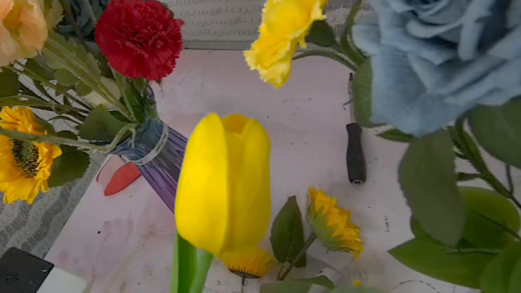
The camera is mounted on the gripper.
| the yellow tulip at <222, 193>_width | 3cm |
| the yellow tulip at <222, 193> or the red rose in front | the yellow tulip |
| the red rose breadth | 7cm |
